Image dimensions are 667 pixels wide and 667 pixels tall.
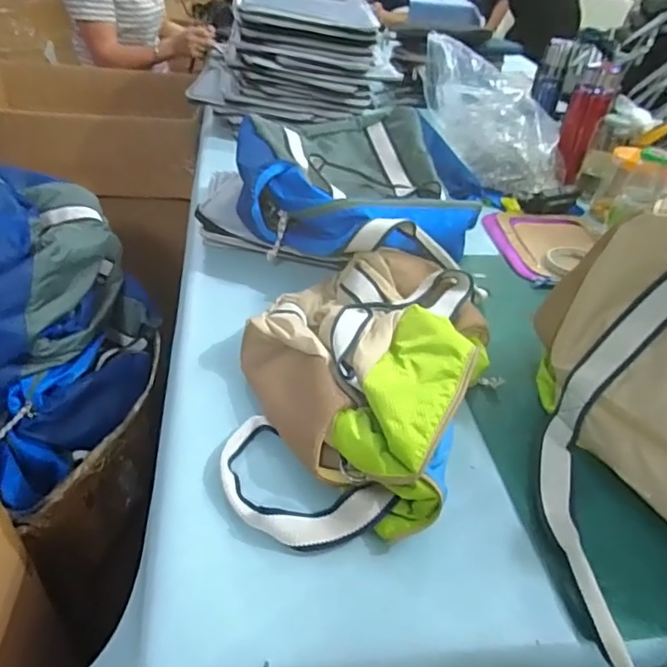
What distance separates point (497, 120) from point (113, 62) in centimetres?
116.3

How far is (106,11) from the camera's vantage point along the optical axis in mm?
1513

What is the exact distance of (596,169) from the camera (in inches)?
41.42

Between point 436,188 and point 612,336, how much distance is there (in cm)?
38.8

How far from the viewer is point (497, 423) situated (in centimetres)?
61.5

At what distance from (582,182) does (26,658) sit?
120.1cm

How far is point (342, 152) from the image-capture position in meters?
0.901

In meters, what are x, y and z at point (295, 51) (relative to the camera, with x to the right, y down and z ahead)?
(-0.079, -0.566, 1.089)

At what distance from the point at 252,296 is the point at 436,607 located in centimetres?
46.3

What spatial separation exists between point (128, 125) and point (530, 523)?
131.6 cm

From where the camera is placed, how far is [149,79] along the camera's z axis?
1547mm

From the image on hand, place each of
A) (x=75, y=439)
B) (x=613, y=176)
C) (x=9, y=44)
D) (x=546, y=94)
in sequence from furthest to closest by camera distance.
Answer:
1. (x=9, y=44)
2. (x=546, y=94)
3. (x=613, y=176)
4. (x=75, y=439)

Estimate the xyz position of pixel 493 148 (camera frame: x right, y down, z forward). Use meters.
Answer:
(0.299, -0.346, 1.027)

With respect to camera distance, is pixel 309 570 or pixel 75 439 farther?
pixel 75 439

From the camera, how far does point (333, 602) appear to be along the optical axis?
16.75 inches

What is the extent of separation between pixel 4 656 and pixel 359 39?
1.145 m

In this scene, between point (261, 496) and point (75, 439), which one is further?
point (75, 439)

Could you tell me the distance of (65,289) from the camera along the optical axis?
29.98 inches

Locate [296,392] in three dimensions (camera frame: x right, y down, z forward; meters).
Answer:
(-0.038, 0.060, 0.541)

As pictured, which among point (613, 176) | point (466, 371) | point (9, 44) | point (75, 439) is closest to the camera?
point (466, 371)

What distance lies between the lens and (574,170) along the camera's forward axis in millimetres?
1089

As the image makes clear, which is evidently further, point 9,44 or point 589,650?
point 9,44

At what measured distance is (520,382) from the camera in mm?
665
